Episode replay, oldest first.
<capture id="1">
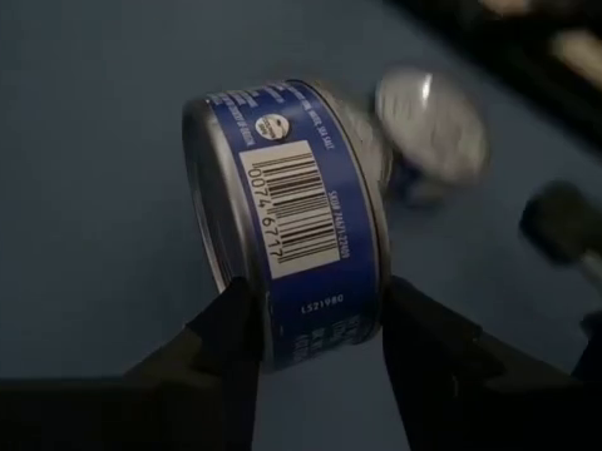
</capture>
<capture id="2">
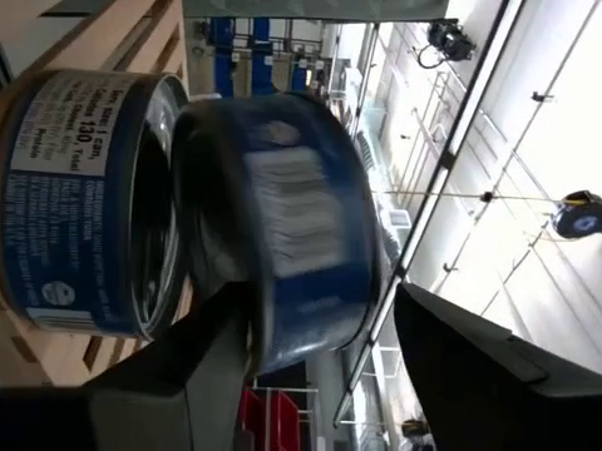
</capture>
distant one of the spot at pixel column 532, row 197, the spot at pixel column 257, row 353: The spot at pixel column 532, row 197.
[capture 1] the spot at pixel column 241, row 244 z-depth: 9 cm.
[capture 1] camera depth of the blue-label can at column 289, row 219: 9 cm.
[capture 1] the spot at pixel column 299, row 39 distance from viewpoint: 30 cm.
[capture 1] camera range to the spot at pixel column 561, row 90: 37 cm.
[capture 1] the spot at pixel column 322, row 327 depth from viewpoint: 10 cm.
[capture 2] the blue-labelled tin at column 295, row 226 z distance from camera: 10 cm.
